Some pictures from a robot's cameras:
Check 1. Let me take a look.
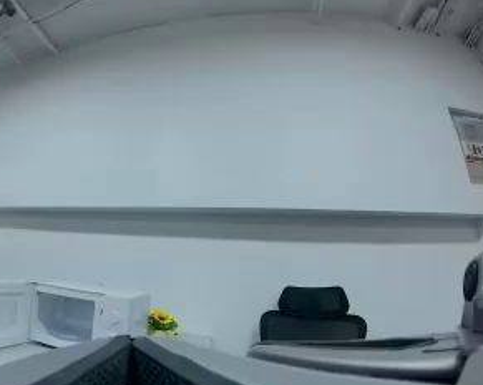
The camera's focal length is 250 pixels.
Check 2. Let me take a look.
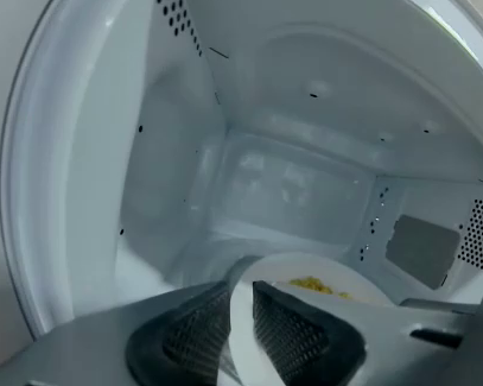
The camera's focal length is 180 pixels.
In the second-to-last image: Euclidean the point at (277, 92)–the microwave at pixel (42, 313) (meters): 1.9
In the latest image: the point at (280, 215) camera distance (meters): 0.3
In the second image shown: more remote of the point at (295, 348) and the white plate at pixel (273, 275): white plate at pixel (273, 275)
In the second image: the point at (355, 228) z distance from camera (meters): 0.3
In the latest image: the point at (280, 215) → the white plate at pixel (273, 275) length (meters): 0.2
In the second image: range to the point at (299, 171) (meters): 0.3
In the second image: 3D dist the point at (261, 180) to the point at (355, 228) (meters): 0.2
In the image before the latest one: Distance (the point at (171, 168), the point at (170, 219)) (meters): 0.3
